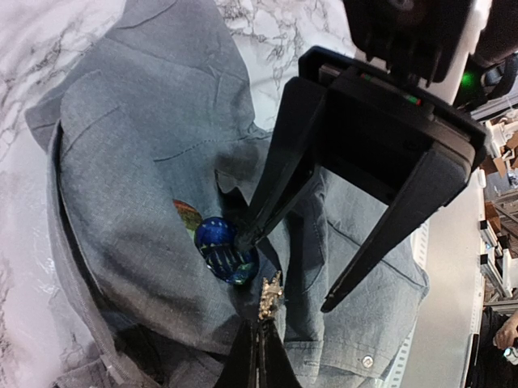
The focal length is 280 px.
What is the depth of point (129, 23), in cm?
20.7
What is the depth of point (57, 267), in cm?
14.2
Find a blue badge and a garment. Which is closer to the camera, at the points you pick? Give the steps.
Blue badge: at (235, 267), depth ≈ 14.2 cm
Garment: at (146, 127), depth ≈ 19.2 cm
Compare the depths: 14.2 < 19.2
Answer: blue badge
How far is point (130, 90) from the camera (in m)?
0.193
